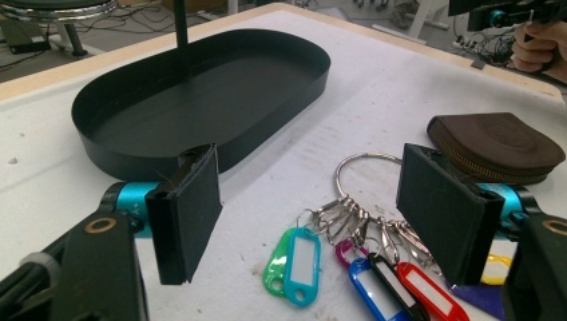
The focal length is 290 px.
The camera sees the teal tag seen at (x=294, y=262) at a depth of 0.179 m.
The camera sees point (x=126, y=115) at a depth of 0.275 m.
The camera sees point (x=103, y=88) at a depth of 0.269 m.
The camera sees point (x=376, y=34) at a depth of 0.574 m.
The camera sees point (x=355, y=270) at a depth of 0.178 m.
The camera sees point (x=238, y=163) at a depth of 0.246 m.
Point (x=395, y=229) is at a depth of 0.213 m.
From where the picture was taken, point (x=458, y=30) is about 2.595 m away.
